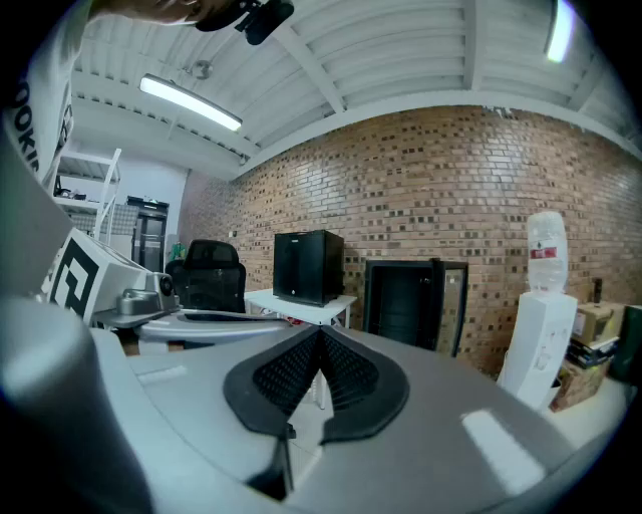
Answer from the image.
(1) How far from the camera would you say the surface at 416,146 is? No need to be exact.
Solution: It's about 0.9 m away.
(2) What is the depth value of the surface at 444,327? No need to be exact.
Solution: I'd estimate 0.8 m.
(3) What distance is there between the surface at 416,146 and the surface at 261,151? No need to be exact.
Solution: The distance is about 2.0 m.
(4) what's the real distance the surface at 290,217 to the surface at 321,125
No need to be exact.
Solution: 1.1 m or so.
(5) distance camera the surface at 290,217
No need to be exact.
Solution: Depth: 1.5 m.
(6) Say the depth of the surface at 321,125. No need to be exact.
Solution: 1.4 m.
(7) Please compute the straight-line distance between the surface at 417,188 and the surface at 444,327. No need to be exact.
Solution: I'd say 1.0 m.
